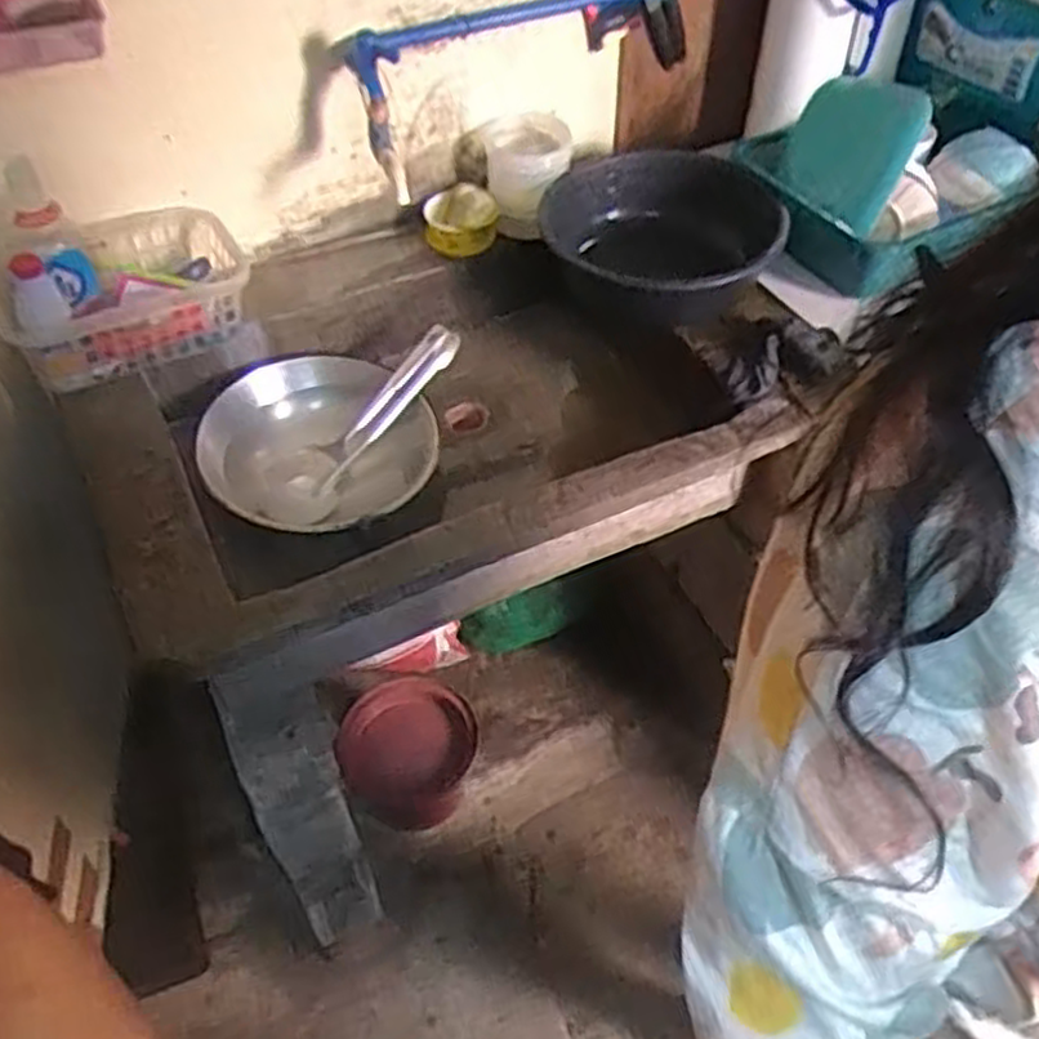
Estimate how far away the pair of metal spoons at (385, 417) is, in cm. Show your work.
Endpoints: (455, 330), (316, 490)
Real size ~ 27.6 cm
Apparent size = sqrt((455 - 316)**2 + (490 - 330)**2) = 212 px
Focal length ~ 920 px
Distance = focal length * real size / apparent size = 920 * 27.6 / 212 = 119.8 cm
